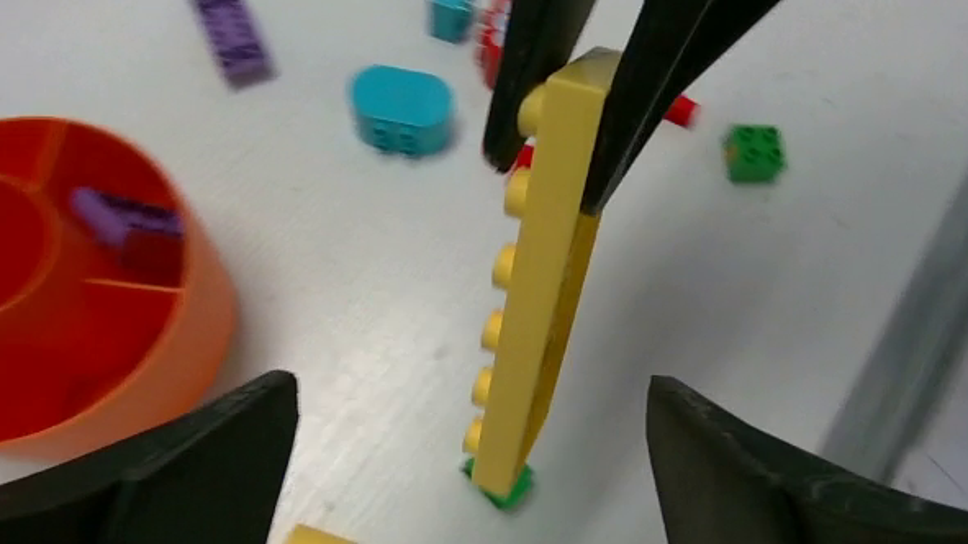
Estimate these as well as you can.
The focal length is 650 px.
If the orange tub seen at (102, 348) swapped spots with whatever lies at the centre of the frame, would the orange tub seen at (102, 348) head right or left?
right
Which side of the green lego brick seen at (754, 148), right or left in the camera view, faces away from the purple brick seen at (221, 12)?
right
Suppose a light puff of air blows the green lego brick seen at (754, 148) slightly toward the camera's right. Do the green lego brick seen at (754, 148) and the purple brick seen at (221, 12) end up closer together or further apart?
further apart
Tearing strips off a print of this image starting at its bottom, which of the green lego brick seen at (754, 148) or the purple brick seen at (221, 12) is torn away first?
the green lego brick
